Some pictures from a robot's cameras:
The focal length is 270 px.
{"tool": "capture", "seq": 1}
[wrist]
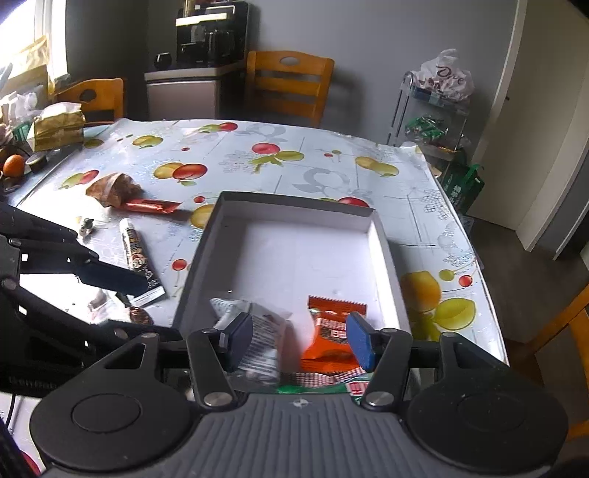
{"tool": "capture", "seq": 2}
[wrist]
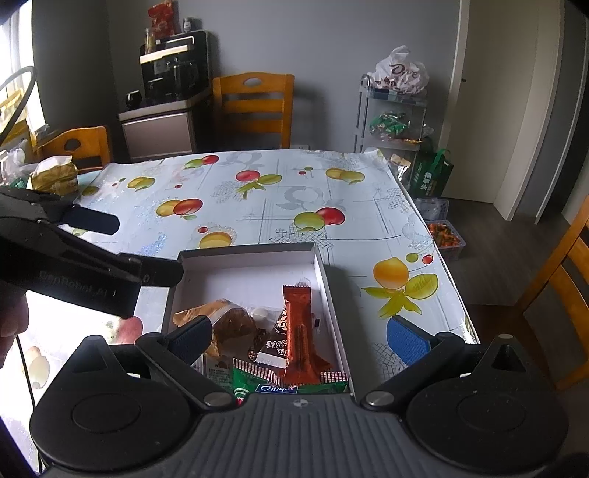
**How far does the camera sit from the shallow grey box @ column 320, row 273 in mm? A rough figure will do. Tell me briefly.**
Looks like 352 millimeters.

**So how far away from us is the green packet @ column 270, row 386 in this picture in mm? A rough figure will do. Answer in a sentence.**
It's roughly 238 millimeters from the lens.

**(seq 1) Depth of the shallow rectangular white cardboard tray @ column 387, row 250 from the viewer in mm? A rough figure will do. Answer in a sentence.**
The depth is 288 millimeters.

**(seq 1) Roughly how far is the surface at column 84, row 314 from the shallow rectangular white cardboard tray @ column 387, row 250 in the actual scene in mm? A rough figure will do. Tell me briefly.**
~340 millimeters

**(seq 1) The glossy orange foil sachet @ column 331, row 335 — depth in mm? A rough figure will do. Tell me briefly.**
Estimated at 220 millimeters.

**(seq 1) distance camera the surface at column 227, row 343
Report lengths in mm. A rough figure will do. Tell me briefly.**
93 millimeters or so.

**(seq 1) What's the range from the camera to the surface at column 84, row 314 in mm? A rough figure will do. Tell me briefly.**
Close to 221 millimeters.

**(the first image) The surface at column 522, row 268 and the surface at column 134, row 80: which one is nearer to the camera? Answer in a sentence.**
I'd say the surface at column 134, row 80.

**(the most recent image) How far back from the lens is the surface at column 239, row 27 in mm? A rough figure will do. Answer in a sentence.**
It's roughly 1055 millimeters from the lens.

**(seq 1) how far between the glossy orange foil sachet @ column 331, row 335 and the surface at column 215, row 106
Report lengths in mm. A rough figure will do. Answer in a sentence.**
It comes to 1185 millimeters.

